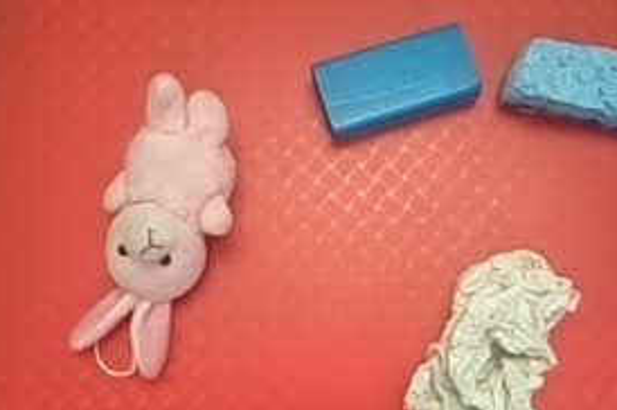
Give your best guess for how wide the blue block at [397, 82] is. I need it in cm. Roughly 3.2 centimeters.
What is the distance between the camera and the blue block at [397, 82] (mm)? Roughly 292 millimeters.
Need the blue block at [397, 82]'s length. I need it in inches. Roughly 2.5 inches.
